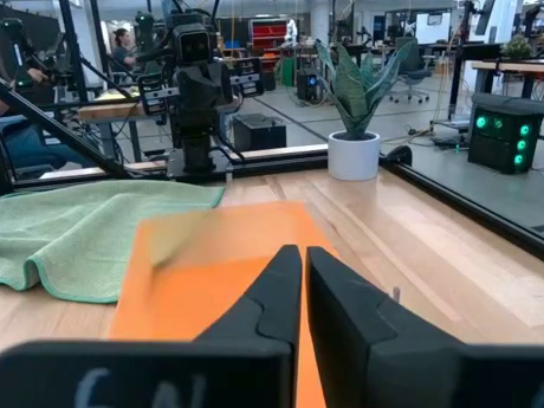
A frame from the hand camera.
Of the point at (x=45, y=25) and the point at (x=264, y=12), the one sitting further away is the point at (x=264, y=12).
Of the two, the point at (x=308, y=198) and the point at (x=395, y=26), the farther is the point at (x=395, y=26).
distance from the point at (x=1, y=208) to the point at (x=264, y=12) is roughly 4.82 m
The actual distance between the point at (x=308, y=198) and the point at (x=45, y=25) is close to 2.75 m.
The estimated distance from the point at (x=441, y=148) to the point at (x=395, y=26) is 1.70 m.
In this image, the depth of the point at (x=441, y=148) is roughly 4.53 m.
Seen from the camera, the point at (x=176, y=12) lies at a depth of 0.62 m.
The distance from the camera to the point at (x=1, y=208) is 0.60 m.
